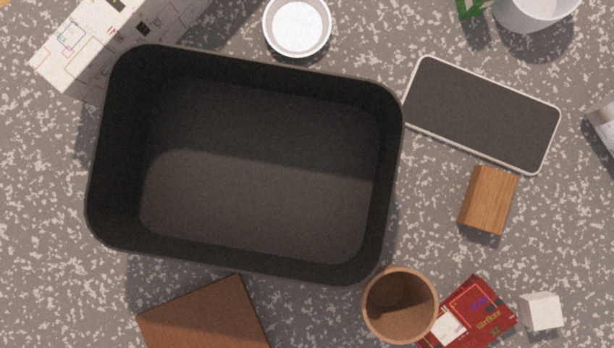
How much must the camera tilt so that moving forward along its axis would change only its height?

1°

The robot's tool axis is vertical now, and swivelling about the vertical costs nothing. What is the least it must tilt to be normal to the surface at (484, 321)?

17°

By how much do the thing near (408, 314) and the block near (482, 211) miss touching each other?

6.9 centimeters

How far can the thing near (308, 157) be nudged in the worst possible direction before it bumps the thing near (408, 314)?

1.0 centimeters

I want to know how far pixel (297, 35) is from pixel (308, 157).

12.1 centimeters

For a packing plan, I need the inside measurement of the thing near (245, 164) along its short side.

15.8 centimeters

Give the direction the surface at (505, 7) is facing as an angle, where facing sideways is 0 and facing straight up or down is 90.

1°

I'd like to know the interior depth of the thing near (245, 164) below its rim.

13.6 centimeters

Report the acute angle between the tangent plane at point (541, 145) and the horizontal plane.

0°

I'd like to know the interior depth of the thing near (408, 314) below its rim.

8.9 centimeters

